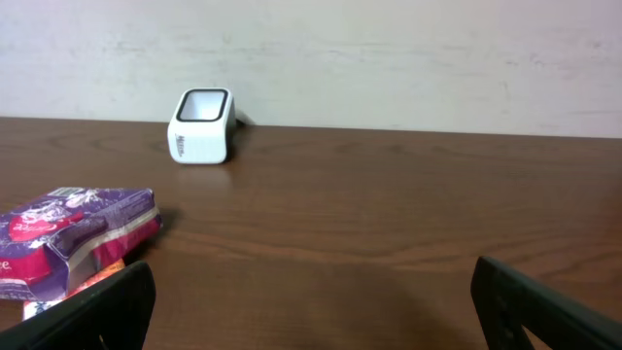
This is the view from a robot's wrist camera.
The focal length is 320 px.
| the large packet near (x=70, y=232) side relative to gripper (left/right) | left |
| axial distance tip to the large packet near (x=70, y=232) (m) | 0.135 |
